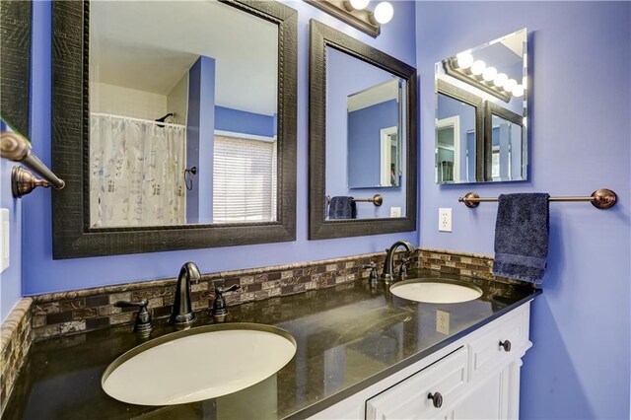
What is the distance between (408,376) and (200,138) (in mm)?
954

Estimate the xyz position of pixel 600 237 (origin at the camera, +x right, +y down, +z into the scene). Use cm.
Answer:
(109, 10, 120)

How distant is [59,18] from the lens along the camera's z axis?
82cm

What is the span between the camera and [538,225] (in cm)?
129

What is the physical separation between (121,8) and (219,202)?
64 centimetres

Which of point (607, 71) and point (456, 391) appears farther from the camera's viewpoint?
point (607, 71)

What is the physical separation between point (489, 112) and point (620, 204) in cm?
64

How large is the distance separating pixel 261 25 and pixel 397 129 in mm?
887

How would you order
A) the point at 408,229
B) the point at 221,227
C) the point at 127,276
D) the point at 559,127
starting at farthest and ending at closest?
the point at 408,229 → the point at 559,127 → the point at 221,227 → the point at 127,276

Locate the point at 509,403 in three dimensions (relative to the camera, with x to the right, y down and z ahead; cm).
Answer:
(80, 80, 129)

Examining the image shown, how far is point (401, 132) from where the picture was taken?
175 cm

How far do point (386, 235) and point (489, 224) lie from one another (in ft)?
1.61

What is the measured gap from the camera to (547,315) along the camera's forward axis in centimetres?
135

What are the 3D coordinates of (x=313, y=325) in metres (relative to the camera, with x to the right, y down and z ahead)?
(-0.01, 0.35, 0.95)

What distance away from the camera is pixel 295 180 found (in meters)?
1.27

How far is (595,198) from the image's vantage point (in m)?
1.19

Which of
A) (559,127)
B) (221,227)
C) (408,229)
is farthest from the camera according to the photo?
(408,229)

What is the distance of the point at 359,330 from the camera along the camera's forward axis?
0.91 m

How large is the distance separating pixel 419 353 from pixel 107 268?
0.87m

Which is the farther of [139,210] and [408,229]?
[408,229]

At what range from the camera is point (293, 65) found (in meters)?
1.25

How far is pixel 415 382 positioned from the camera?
80cm

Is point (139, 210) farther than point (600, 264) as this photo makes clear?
No
